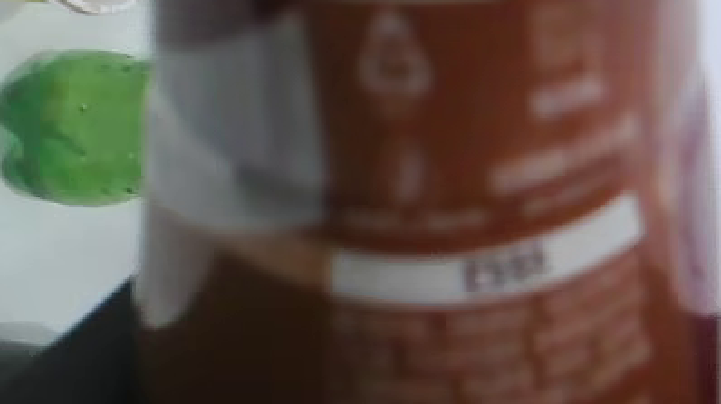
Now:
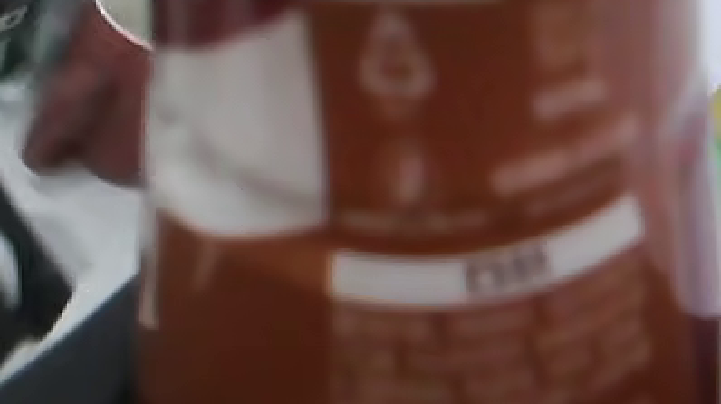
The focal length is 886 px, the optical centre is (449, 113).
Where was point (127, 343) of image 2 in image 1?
on the gripper
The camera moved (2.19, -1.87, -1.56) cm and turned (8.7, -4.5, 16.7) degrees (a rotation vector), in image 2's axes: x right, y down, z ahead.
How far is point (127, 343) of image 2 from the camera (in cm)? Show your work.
In image 1: it moves with the camera, so can't triangulate
Depth by eye ≈ 8.9 cm
